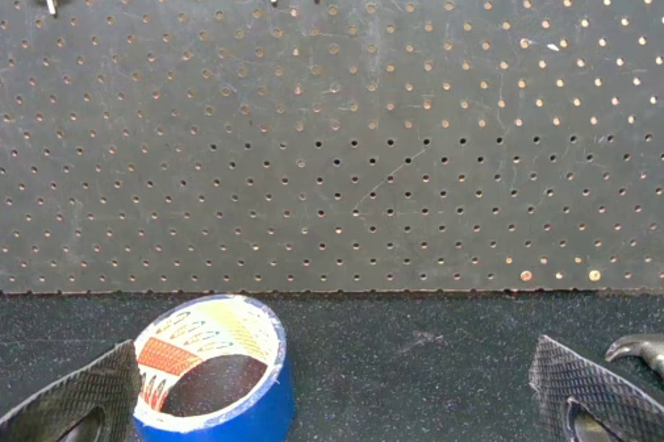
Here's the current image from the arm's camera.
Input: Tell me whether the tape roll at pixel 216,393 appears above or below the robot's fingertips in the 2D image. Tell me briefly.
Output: The tape roll at pixel 216,393 appears below the robot's fingertips in the 2D image.
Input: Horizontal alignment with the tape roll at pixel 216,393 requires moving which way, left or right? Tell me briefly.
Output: From what I can see, left.
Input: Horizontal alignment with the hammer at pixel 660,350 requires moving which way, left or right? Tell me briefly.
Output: From what I can see, right.
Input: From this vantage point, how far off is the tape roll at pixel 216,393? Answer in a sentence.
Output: The tape roll at pixel 216,393 sits about 261 millimeters away.
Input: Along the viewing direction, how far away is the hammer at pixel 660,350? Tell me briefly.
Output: Approximately 262 millimeters.
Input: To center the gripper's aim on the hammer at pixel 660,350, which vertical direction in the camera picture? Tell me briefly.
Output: Down, in the image.
